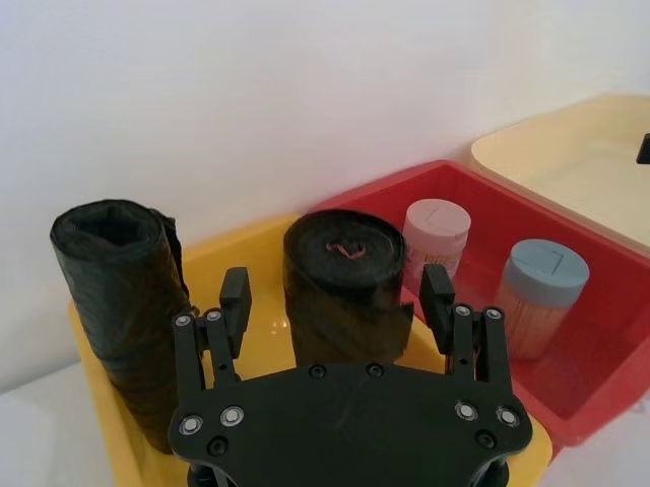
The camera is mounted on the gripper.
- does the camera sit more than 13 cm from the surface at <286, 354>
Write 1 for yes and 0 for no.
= 1
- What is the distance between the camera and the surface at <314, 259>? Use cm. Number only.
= 14.9
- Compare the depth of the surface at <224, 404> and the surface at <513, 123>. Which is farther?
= surface at <513, 123>
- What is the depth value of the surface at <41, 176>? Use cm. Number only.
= 21.6
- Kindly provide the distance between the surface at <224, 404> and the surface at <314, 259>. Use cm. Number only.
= 6.0
